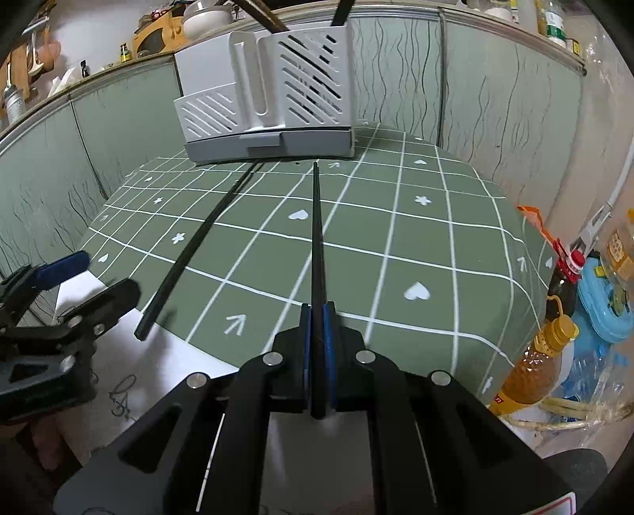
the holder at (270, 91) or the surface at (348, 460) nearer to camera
I'd say the surface at (348, 460).

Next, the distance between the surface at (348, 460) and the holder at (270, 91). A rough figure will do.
33 cm

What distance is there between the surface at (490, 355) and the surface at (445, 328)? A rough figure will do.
The distance is about 3 cm.

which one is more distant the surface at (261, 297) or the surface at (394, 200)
My answer is the surface at (394, 200).

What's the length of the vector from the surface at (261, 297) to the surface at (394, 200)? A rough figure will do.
I'd say 14 cm.

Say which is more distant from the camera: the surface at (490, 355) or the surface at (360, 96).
The surface at (360, 96), it's more distant.

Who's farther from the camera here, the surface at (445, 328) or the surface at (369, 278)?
That would be the surface at (369, 278).

